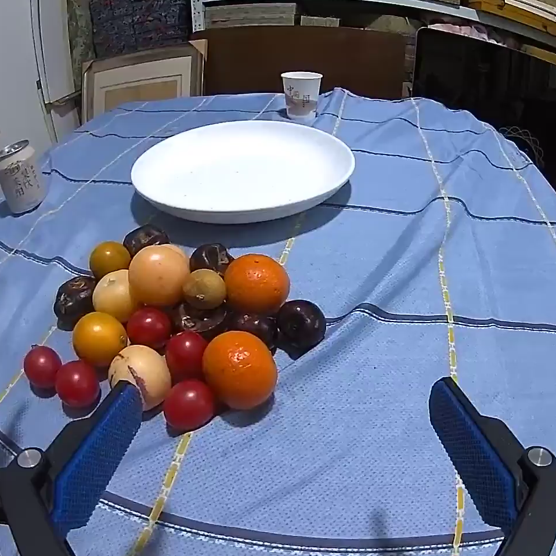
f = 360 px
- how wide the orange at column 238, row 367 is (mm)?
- Roughly 38mm
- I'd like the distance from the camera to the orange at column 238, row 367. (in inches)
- Roughly 7.2in
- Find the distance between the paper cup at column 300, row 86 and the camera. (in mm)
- Roughly 552mm
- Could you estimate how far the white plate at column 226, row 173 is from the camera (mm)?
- Roughly 415mm
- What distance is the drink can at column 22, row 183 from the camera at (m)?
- Roughly 0.360m
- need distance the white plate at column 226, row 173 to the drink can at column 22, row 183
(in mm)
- Roughly 277mm
